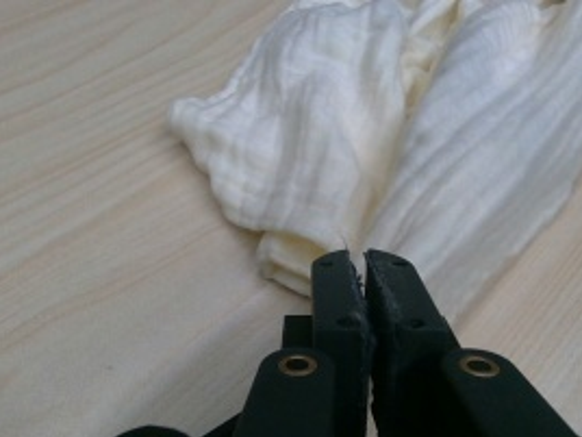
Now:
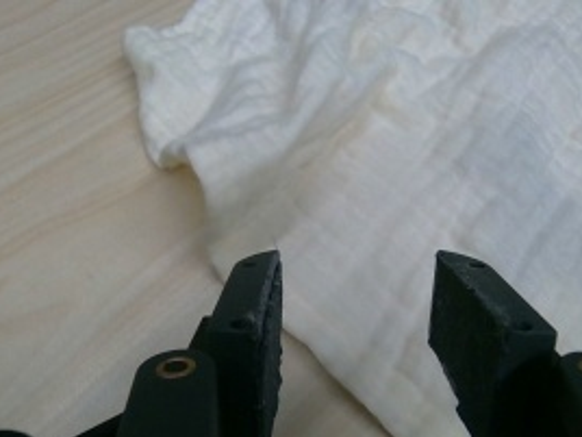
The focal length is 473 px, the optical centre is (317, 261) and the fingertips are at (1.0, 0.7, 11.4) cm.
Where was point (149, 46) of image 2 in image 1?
[201, 114]
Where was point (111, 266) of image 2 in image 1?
[138, 353]
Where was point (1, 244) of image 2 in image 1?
[10, 328]
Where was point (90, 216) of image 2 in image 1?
[113, 295]
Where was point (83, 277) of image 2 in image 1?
[104, 367]
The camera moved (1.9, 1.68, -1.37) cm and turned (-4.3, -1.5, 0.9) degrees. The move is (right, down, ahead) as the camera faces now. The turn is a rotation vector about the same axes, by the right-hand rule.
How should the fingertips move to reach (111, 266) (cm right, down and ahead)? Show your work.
Same point in image 1: (138, 353)
Lens distortion: small
With the camera's turn undone = (138, 353) rotated by (4.3, 1.5, -0.9) degrees = (155, 319)
Disparity in y = 319 - 266 = 53 px
Pixels from centre = 319 - 261 = 58 px
Depth = (focal length · move down - pixels from centre · move ahead) / disparity = (473 · 1.68 - 58 · (-1.37)) / 53 = (794.64 - (-79.46)) / 53 = 874.1 / 53 = 16.5 cm
Right of the camera = (x - centre x) · depth / focal length = (111 - 317) · 16.5 / 473 = -7.2 cm
Down from the camera = (y - centre y) · depth / focal length = (266 - 261) · 16.5 / 473 = 0.2 cm
Offset = (right, down, depth) - fingertips = (-7.2, 0.2, 16.5) - (1.0, 0.7, 11.4) = (-8.2, -0.5, 5.1) cm
Between the fingers? no
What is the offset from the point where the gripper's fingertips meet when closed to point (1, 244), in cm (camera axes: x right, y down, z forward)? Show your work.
Same point in image 1: (10, 328)
Lens distortion: small
With the camera's turn undone = (10, 328) rotated by (4.3, 1.5, -0.9) degrees = (30, 296)
Disparity in y = 296 - 244 = 52 px
Pixels from centre = 296 - 261 = 35 px
Depth = (focal length · move down - pixels from centre · move ahead) / disparity = (473 · 1.68 - 35 · (-1.37)) / 52 = (794.64 - (-47.95)) / 52 = 842.59 / 52 = 16.2 cm
Right of the camera = (x - centre x) · depth / focal length = (1 - 317) · 16.2 / 473 = -10.8 cm
Down from the camera = (y - centre y) · depth / focal length = (244 - 261) · 16.2 / 473 = -0.6 cm
Offset = (right, down, depth) - fingertips = (-10.8, -0.6, 16.2) - (1.0, 0.7, 11.4) = (-11.8, -1.3, 4.8) cm
Between the fingers? no
